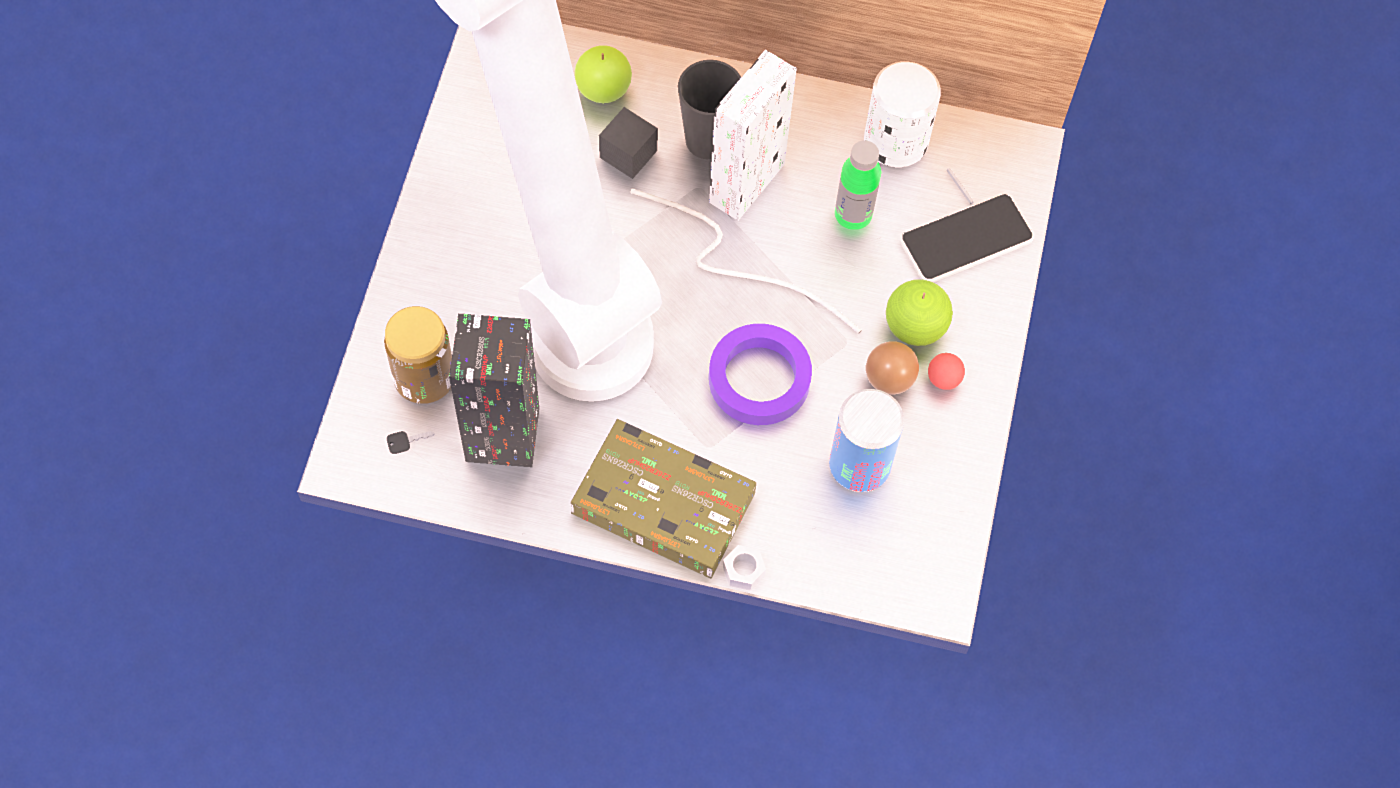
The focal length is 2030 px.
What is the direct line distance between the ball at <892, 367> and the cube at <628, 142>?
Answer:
1.3ft
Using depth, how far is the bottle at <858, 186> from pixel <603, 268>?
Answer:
1.1ft
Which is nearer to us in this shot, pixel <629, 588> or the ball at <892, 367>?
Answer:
the ball at <892, 367>
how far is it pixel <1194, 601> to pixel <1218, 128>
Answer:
2.6ft
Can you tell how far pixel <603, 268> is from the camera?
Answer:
6.6ft
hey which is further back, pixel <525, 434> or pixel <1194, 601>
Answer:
pixel <1194, 601>
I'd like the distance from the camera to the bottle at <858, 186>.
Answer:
7.2ft
